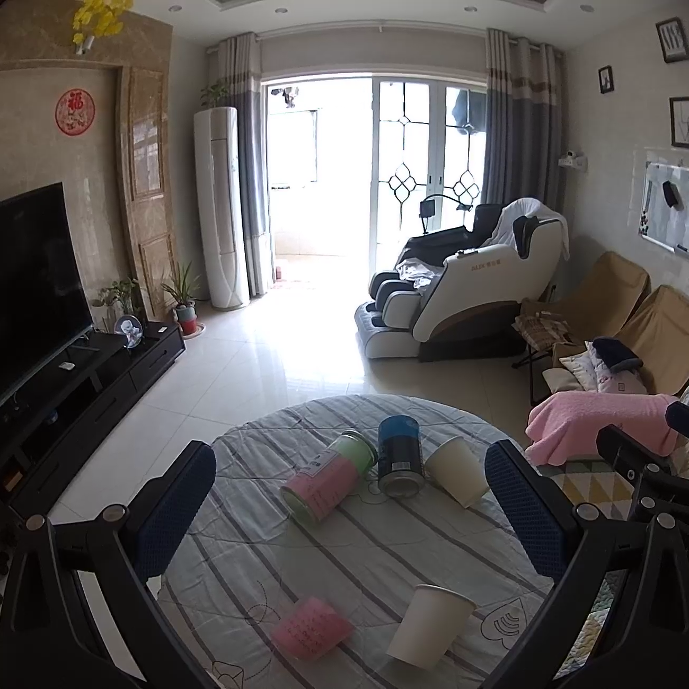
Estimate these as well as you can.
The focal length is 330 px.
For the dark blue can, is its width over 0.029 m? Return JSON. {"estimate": true}
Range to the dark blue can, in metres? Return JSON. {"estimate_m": 0.424}
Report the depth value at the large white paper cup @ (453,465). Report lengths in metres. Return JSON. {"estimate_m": 0.412}
